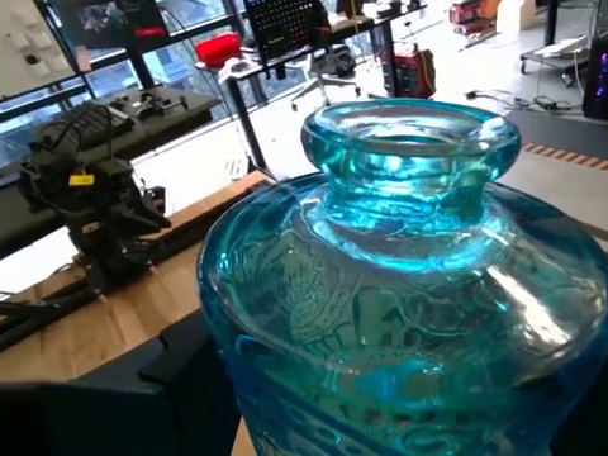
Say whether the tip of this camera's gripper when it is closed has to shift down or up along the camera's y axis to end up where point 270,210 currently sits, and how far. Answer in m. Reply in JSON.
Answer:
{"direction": "up", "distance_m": 0.022}

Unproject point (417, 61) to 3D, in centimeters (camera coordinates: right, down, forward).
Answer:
(91.4, -133.9, 322.0)

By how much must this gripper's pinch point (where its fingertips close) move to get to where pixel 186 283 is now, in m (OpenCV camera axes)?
(-0.248, 0.089, 0.721)

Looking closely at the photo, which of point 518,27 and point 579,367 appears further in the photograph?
point 518,27

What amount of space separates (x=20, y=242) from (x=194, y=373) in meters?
1.24

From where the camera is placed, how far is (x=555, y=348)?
5.8cm

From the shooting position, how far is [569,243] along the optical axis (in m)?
0.07

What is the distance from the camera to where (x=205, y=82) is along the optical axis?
10.981ft

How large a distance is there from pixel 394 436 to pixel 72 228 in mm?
685

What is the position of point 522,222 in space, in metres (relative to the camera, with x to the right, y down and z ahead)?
(0.043, -0.001, 0.076)

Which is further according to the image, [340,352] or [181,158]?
[181,158]

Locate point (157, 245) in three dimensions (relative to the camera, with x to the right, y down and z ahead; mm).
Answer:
(-320, 38, 941)

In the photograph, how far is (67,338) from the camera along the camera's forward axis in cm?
78.5

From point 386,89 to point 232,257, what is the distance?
3.79 meters

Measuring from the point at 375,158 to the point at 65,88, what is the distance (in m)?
3.67

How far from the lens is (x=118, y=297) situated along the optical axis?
2.784 ft

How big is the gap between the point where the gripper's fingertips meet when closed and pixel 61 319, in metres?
0.89

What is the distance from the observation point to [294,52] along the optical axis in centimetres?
253.9

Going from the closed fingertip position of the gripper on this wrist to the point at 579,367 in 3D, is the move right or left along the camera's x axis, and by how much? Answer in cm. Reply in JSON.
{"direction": "right", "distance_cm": 2.1}

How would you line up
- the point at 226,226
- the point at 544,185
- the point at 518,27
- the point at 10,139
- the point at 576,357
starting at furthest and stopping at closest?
1. the point at 518,27
2. the point at 10,139
3. the point at 544,185
4. the point at 226,226
5. the point at 576,357

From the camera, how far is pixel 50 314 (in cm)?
83.1

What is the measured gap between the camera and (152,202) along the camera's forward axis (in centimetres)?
74.7

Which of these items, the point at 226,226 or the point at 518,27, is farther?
the point at 518,27

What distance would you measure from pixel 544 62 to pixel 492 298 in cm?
389.4

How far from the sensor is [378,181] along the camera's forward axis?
6.9cm

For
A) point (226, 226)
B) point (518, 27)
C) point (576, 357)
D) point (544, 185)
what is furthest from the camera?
point (518, 27)
